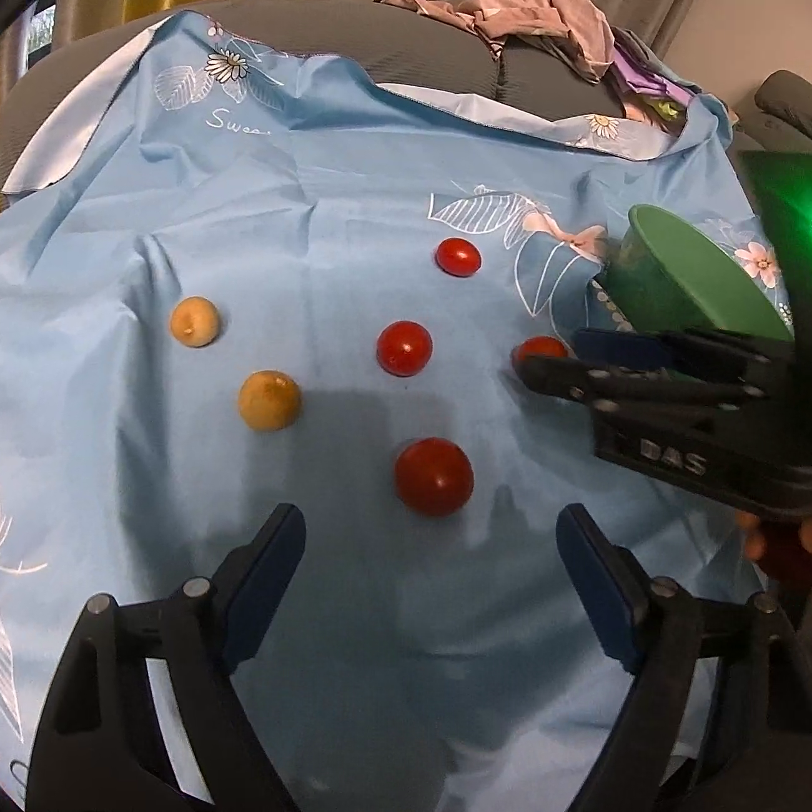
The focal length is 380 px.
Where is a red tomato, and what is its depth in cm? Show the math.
Location: (433, 475)
Edge pixels: (429, 437), (439, 516)
Size in pixels = √((439 - 429)² + (516 - 437)²) = 80 px
True size ≈ 3.1 cm
Depth = focal length × true size / size in pixels = 380 × 3.1 / 80 = 14.7 cm
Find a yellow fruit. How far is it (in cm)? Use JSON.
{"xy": [270, 398], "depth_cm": 14.4}
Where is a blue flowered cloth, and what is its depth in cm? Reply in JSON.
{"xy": [430, 664], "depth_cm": 11.8}
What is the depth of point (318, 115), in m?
0.349
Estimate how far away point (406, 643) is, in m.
0.123
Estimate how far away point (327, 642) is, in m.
0.116
